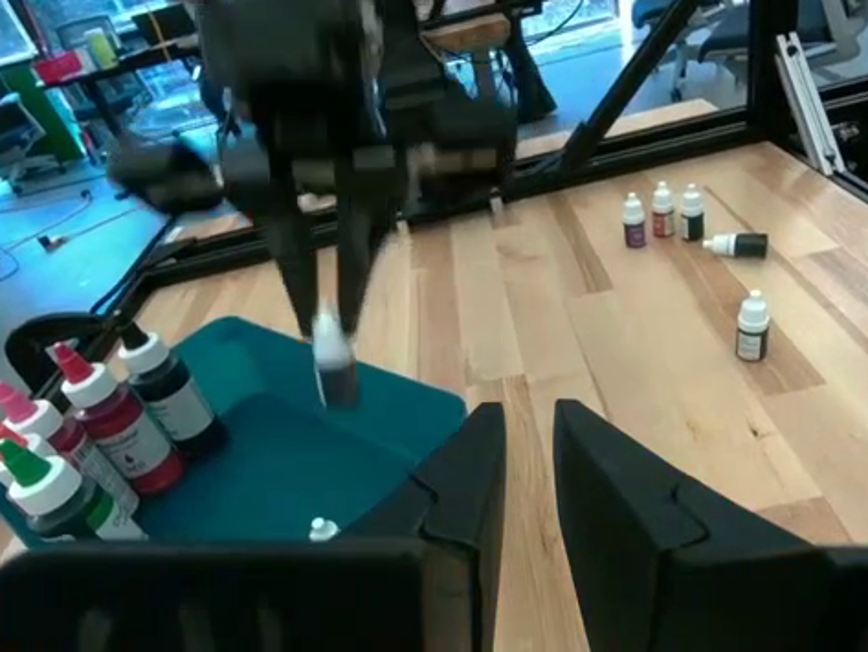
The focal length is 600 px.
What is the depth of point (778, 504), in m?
0.300
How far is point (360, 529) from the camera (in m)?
0.062
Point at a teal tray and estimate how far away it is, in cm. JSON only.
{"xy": [312, 461], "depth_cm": 39.9}
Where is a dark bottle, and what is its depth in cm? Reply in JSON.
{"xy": [162, 379], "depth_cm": 38.6}
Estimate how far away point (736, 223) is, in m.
0.528
